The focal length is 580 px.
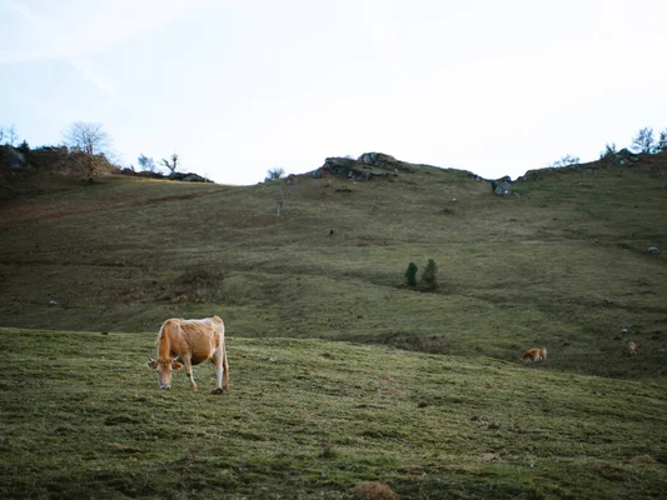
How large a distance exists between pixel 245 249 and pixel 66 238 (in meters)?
22.8

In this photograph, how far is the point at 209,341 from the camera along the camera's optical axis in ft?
54.7

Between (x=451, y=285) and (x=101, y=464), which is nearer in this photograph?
(x=101, y=464)

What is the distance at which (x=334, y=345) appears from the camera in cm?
3061

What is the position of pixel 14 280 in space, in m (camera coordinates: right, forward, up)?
(-30.77, 55.14, -2.96)

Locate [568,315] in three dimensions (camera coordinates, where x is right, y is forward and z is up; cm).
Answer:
(1650, 4051, -461)

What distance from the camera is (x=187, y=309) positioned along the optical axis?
44982 millimetres

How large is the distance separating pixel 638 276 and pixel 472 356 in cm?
2650

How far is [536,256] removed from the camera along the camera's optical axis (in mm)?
57640

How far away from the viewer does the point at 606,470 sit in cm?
1242

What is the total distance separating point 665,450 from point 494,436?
4304 millimetres

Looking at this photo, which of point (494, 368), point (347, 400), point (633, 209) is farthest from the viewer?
point (633, 209)

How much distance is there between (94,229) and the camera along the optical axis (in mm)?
73451

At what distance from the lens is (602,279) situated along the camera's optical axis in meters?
49.5

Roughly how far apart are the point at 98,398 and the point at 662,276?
161ft

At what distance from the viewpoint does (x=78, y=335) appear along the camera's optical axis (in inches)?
1063

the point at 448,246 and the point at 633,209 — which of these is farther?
the point at 633,209

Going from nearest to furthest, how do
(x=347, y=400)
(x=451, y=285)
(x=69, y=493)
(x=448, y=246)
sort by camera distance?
(x=69, y=493)
(x=347, y=400)
(x=451, y=285)
(x=448, y=246)

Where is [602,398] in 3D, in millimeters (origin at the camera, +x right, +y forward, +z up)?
(10613, 22793, -5852)

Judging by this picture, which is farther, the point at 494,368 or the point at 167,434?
the point at 494,368

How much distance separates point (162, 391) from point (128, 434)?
4076 millimetres

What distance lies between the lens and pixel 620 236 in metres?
65.3

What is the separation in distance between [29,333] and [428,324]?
2430 cm
